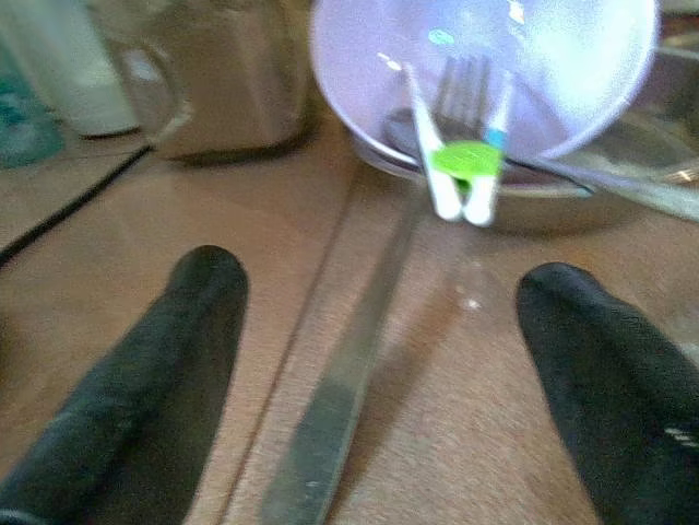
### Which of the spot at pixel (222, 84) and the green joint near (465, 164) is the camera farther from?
The spot at pixel (222, 84).

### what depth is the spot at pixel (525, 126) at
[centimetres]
20.2cm.

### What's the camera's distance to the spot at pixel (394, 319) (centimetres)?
15.9cm.

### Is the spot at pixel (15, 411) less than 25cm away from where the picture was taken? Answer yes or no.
Yes.

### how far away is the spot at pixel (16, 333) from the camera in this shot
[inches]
7.5in.

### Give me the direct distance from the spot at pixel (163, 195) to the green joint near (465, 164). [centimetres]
20.5cm.

